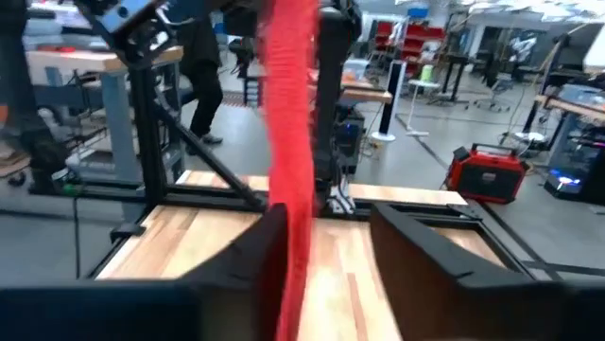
What left-right and up-down translation of the end effector aligns it with the red strip located at <289, 170>, leaving depth alone (millimeters)? Leave out the unit. Use signs: + is left and down. [15, -16]
How far does the hand have to reach forward to get level with the red strip located at <289, 170> (millimeters)? Leave out the unit. 8
